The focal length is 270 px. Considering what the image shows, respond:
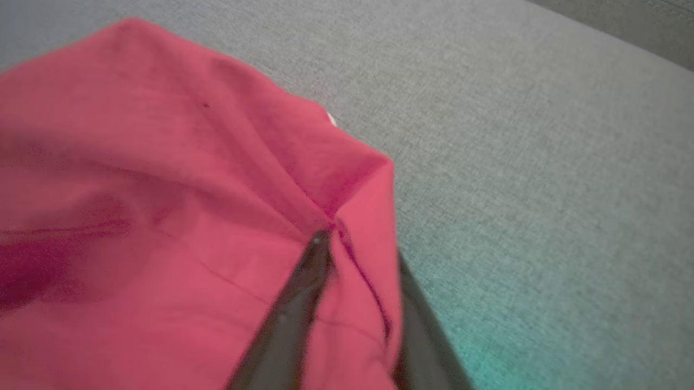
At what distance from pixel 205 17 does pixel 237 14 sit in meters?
0.023

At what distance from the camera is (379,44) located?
6.06 inches

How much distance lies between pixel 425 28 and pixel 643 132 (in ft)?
0.412

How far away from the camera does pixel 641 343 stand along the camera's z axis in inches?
3.48

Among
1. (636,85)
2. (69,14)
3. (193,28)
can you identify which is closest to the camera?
(636,85)

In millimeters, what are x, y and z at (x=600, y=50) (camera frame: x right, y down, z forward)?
(142, -94, 141)

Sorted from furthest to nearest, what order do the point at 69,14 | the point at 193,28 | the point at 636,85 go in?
the point at 69,14 > the point at 193,28 > the point at 636,85

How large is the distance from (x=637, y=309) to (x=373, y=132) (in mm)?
126

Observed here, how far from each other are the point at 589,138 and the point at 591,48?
7.2cm

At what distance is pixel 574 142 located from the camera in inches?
4.51

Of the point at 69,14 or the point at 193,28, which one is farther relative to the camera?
the point at 69,14

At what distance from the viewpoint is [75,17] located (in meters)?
0.204

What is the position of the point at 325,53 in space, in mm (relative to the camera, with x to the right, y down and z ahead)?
(-13, -96, 155)

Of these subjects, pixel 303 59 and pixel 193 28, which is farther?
pixel 193 28

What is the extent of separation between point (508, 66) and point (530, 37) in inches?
1.43

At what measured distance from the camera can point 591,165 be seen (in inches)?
4.32

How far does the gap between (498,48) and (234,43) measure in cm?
15.7

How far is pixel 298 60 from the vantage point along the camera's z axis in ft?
0.505

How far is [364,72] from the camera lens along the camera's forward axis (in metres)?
0.145

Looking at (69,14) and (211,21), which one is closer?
(211,21)

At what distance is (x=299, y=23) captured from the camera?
0.167 metres

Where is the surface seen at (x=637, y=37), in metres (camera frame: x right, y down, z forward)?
(0.255, -0.159, 0.216)

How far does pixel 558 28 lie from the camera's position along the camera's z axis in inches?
5.90
